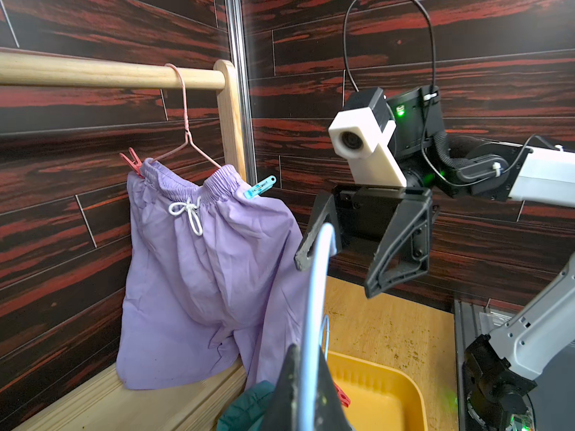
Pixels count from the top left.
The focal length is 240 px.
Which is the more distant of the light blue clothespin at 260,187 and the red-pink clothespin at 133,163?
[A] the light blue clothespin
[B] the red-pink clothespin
B
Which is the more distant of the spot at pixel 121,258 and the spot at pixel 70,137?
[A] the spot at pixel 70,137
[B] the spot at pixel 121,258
B
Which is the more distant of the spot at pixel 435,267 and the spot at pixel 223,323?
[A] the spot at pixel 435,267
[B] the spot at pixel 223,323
A
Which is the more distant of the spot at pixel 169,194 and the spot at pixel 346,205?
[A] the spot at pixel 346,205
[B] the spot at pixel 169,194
B
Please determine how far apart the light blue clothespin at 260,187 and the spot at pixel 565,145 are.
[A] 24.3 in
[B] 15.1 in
A
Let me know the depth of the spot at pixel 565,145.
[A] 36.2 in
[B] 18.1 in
B
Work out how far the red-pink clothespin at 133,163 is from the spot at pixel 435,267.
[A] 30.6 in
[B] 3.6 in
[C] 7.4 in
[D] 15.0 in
A
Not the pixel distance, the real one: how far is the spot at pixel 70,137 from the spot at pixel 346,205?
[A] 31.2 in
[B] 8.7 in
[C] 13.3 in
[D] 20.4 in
D
